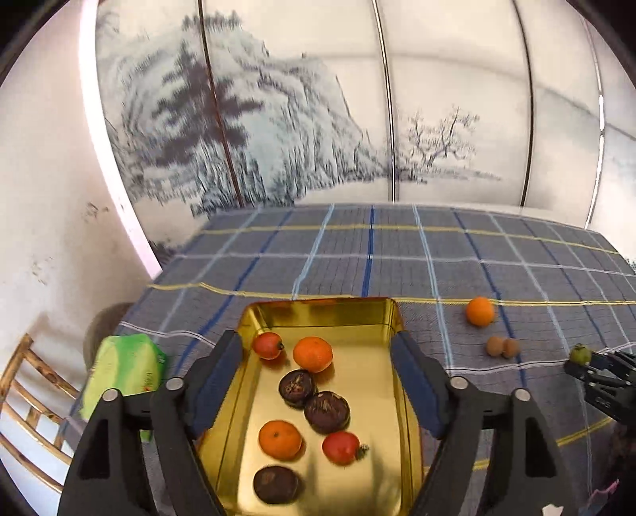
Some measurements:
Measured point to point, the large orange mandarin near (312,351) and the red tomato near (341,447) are 10.2 cm apart.
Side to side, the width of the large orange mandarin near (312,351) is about 4.1 cm.
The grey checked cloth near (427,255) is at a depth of 39.8 cm.
